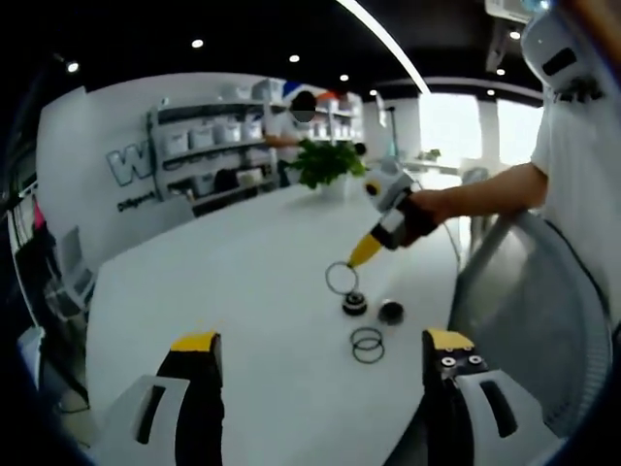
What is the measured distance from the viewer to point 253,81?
2.437 meters

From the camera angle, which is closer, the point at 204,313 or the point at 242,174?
the point at 204,313

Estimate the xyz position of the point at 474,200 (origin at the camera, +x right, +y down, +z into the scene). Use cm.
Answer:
(27.3, -6.6, 27.5)

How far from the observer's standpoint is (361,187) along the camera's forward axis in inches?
48.40

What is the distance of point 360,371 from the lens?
21.8 centimetres

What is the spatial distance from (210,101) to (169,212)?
1.493 m

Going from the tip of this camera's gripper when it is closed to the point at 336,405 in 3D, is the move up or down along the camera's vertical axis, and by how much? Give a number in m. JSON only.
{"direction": "down", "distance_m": 0.130}

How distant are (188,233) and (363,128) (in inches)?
198.68

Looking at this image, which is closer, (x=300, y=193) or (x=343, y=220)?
(x=343, y=220)

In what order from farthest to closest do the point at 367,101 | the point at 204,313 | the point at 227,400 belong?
the point at 367,101, the point at 204,313, the point at 227,400

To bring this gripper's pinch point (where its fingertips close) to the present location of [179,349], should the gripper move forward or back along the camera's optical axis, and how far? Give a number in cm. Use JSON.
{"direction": "back", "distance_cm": 4.2}

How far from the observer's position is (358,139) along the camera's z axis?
4410 mm

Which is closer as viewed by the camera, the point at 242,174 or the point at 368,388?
the point at 368,388

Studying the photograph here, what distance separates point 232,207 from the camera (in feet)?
3.755

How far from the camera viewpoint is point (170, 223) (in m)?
1.034

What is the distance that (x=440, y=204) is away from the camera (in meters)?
0.289

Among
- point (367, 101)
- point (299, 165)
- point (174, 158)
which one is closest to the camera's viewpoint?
point (299, 165)

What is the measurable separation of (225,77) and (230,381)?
3392mm

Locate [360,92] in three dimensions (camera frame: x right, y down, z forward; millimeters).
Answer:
(1114, -3725, 4227)

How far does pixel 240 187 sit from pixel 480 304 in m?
2.467

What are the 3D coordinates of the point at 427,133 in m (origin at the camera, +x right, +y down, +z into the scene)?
(2.672, -2.542, 3.998)

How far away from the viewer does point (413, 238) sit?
12.52 inches

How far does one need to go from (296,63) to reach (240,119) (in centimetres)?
180.0

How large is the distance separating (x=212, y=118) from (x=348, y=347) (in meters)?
2.970

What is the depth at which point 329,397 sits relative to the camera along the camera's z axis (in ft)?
0.618

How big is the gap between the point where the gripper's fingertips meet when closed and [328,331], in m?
0.192

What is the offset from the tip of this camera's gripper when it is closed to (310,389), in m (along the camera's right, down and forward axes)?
(-0.011, 0.123, 0.085)
